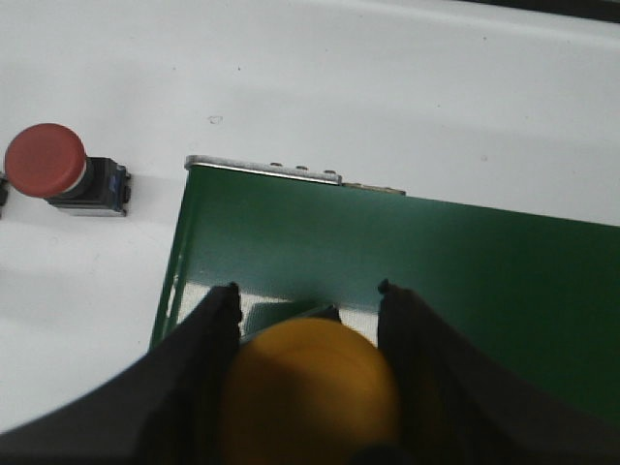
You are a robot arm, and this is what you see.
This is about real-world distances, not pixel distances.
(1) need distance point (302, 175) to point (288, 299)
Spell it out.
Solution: sixty-two millimetres
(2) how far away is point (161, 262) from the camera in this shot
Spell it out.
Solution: two hundred ninety-five millimetres
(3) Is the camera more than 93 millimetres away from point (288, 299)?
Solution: yes
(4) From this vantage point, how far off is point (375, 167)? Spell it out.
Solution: three hundred thirteen millimetres
